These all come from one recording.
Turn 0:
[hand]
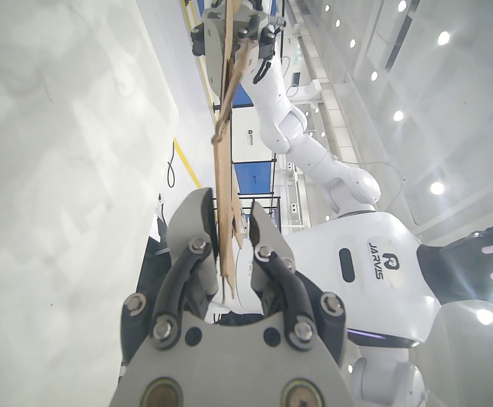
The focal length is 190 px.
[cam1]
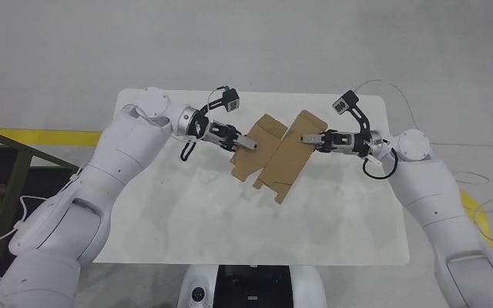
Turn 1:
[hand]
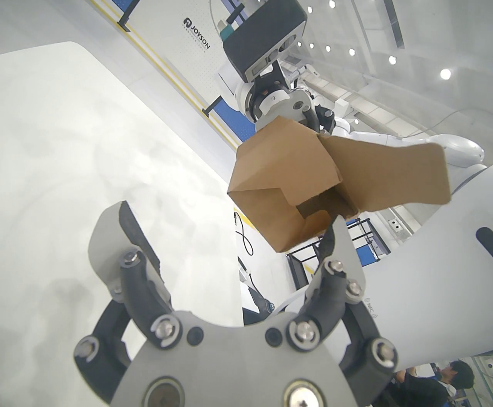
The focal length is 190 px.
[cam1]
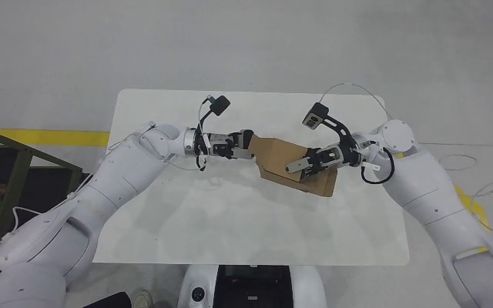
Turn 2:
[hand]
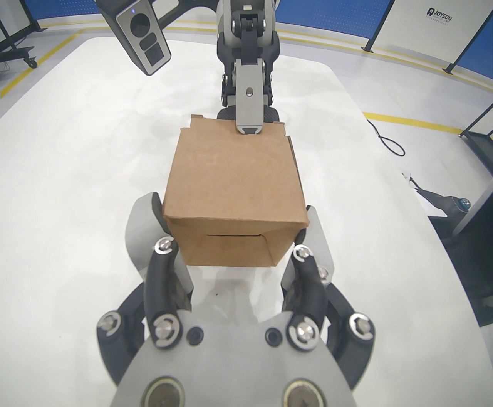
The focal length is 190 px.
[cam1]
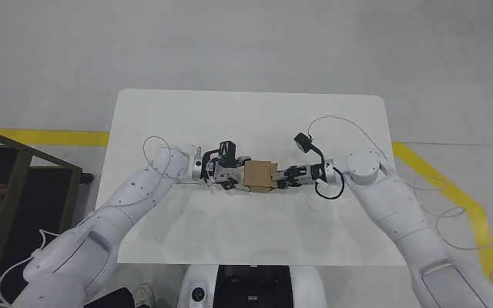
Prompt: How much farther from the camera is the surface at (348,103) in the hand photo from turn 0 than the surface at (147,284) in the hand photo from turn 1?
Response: 194.3 inches.

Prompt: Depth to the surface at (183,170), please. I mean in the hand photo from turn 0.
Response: 81.1 inches.

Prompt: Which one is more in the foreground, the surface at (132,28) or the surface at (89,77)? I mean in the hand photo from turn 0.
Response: The surface at (89,77).

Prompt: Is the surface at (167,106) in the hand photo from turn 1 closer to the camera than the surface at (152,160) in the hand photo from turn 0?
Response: No.

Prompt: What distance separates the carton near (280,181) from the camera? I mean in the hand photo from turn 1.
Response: 5.0 inches.

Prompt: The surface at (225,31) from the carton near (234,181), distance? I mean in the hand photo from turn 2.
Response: 4.8 inches.

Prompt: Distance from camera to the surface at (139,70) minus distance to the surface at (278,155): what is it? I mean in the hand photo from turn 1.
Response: 71.0 inches.

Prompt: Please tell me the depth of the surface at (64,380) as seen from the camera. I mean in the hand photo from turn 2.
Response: 4.3 inches.

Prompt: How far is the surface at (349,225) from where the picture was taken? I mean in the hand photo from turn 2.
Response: 8.0 inches.

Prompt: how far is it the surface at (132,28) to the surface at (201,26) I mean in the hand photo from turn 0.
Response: 13.2 inches.

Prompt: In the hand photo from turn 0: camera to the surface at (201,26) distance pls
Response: 6.7 inches.

